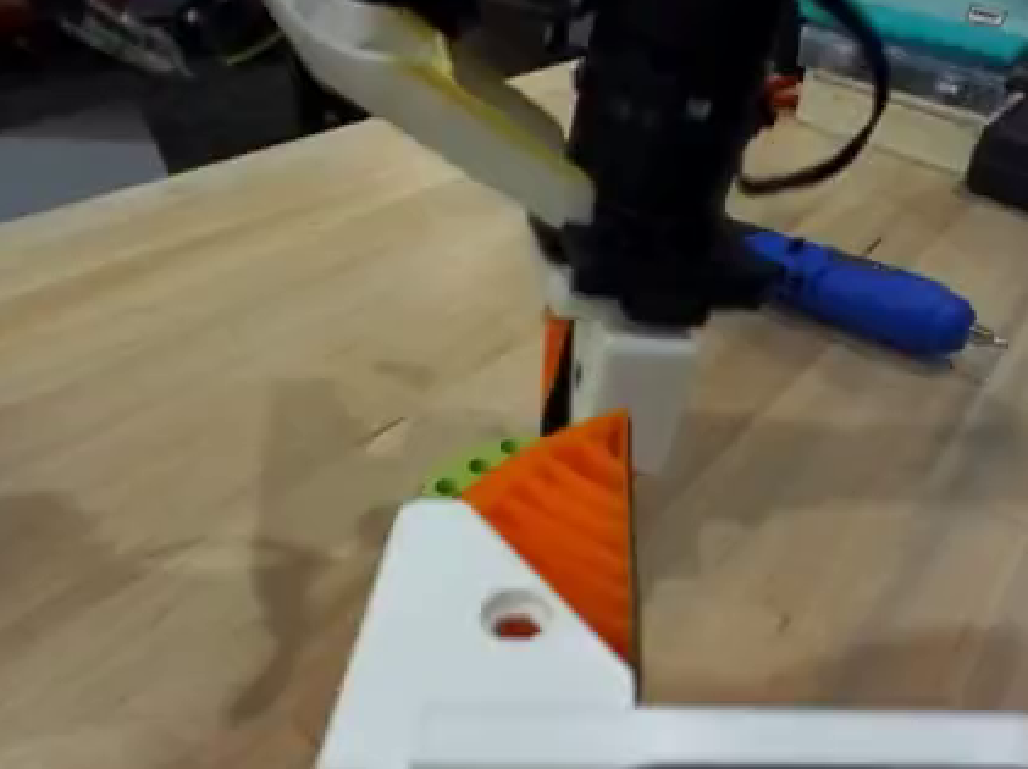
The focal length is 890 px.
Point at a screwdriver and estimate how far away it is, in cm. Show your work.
Pixel: (899, 311)
Edge pixels: (860, 335), (883, 265)
Apparent size = √((883 − 860)² + (335 − 265)²) = 74 px
True size ≈ 4.5 cm
Depth = focal length × true size ÷ apparent size = 890 × 4.5 ÷ 74 = 54.1 cm
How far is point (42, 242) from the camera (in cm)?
54.3
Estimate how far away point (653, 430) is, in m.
0.297
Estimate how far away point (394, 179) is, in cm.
66.7
